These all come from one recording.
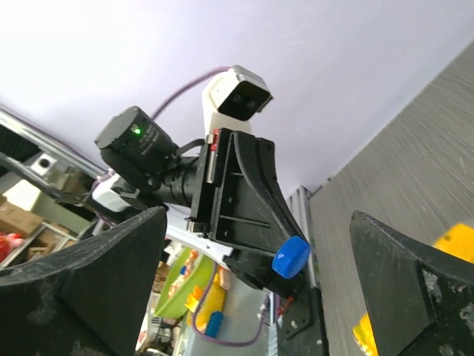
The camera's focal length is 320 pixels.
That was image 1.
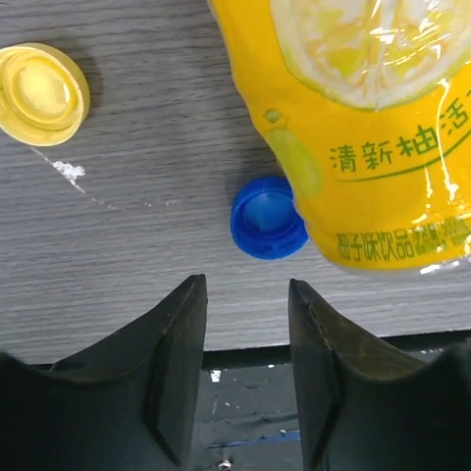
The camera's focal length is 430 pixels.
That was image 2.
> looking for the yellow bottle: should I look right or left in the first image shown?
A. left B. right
B
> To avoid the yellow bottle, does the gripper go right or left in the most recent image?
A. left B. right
A
